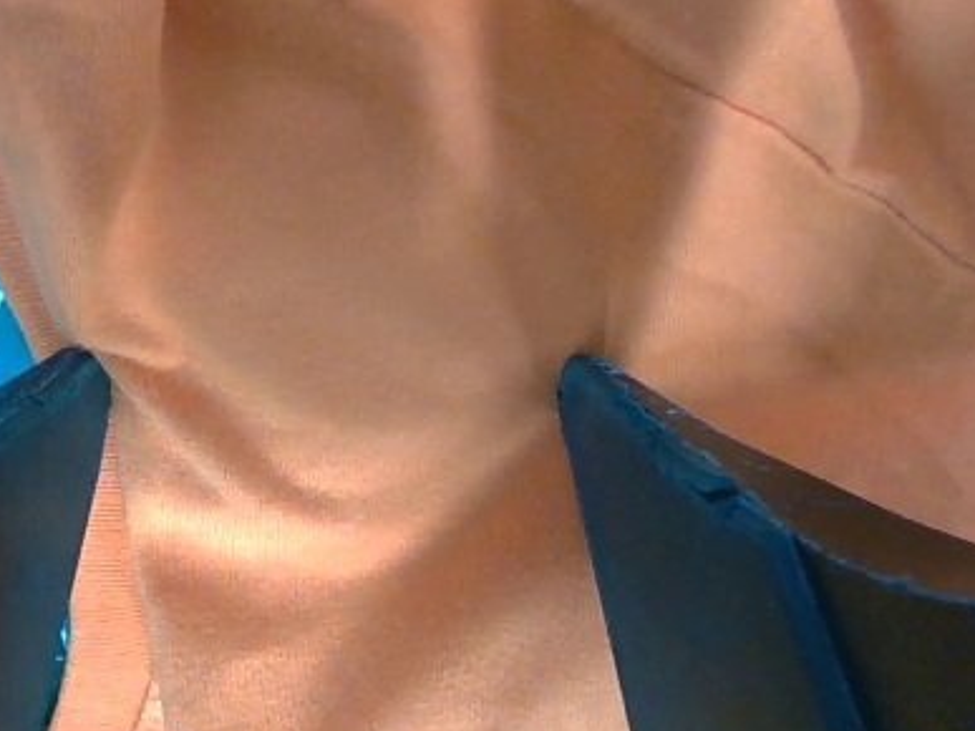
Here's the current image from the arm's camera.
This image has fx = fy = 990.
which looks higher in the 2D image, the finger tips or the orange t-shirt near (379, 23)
the orange t-shirt near (379, 23)

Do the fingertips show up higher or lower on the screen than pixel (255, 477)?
higher

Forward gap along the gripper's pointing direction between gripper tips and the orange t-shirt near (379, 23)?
1.1 cm

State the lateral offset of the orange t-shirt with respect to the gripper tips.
0.6 cm to the right

